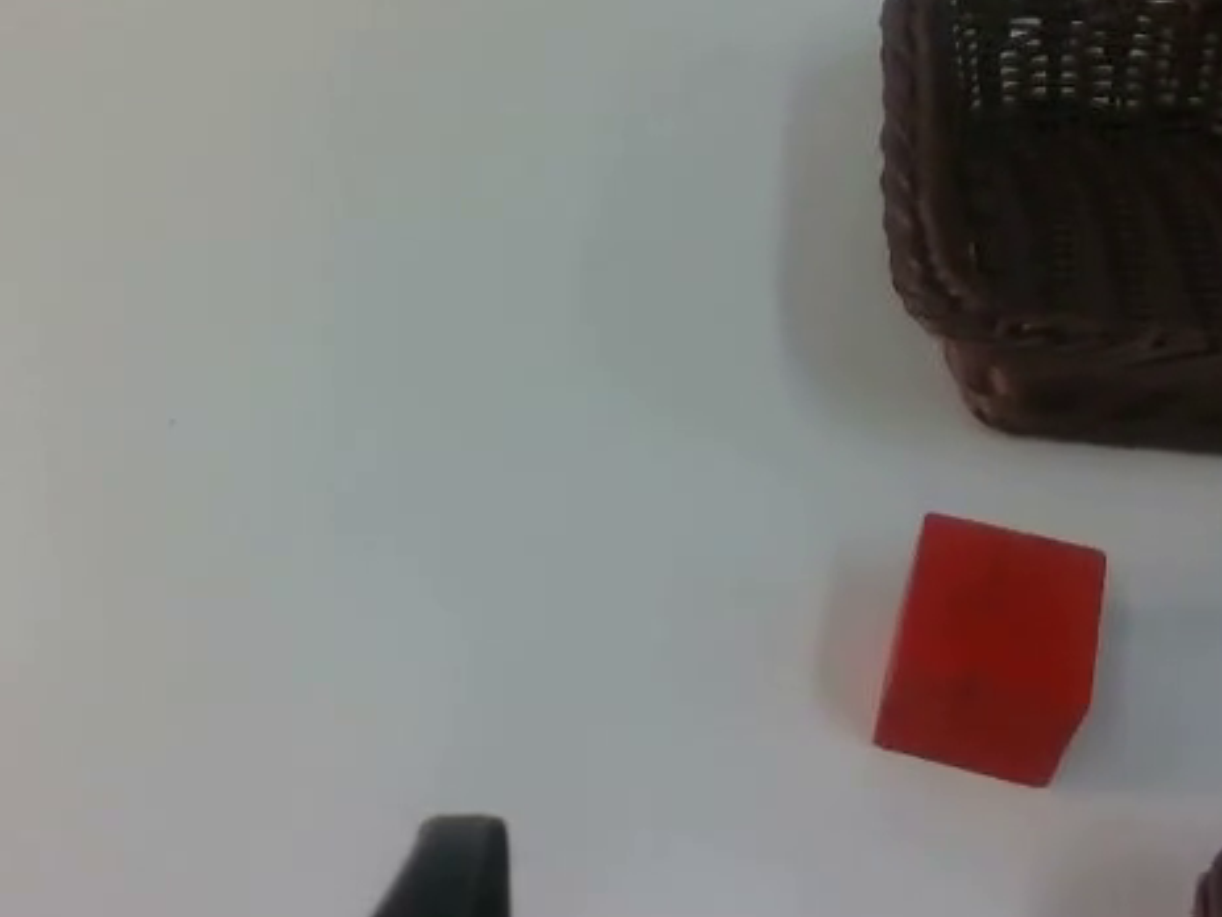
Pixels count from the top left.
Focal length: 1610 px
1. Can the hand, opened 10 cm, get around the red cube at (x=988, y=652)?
yes
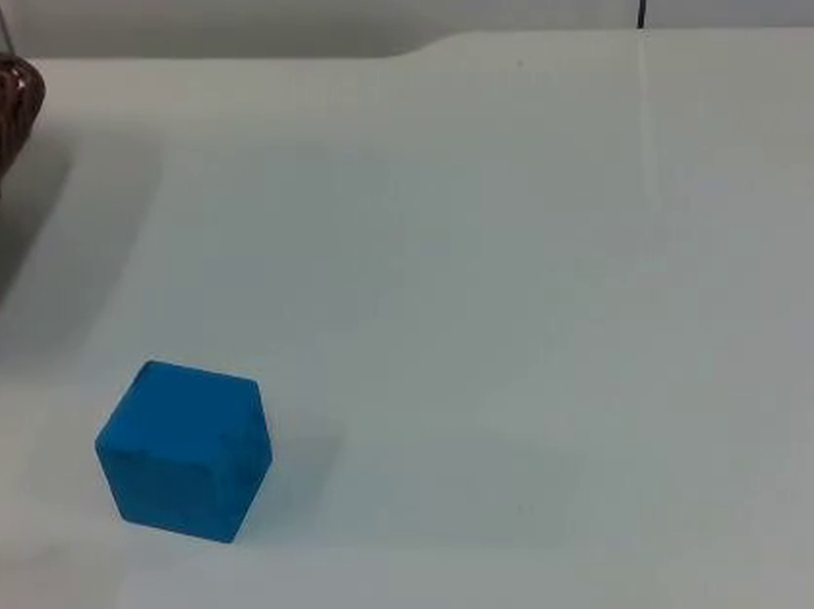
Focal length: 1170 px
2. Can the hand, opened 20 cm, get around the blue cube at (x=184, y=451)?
yes
